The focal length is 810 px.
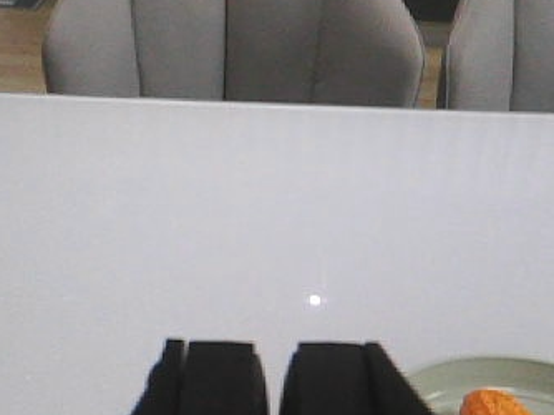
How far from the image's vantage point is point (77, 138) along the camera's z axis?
2.554 ft

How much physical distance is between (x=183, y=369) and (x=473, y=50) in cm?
105.2

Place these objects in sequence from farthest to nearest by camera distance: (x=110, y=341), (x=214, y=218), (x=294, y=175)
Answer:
(x=294, y=175) > (x=214, y=218) > (x=110, y=341)

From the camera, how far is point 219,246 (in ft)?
2.063

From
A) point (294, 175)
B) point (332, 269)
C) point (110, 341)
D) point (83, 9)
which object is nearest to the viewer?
point (110, 341)

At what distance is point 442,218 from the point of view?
688 millimetres

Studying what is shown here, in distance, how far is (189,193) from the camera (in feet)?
2.299

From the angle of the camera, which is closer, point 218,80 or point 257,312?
point 257,312

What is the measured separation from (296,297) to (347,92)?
579 millimetres

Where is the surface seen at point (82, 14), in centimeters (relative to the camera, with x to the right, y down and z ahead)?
(-24.2, -24.0, 101.1)

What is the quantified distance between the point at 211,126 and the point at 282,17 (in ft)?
1.172

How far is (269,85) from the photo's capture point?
114.9 cm

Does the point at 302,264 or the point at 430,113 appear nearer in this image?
the point at 302,264

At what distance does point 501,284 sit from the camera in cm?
60.5

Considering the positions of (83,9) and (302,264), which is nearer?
(302,264)

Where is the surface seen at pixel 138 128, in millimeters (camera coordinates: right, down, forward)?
(-137, -78, 805)

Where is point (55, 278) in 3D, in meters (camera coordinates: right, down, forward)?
(-0.158, 0.050, 0.583)

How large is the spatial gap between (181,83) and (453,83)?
372 millimetres

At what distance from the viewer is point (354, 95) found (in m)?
1.102

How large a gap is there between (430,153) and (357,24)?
0.345 meters

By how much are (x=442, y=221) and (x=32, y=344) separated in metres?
0.345

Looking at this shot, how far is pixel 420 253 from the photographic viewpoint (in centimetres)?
63.8

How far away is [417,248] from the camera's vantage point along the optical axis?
64.4 centimetres
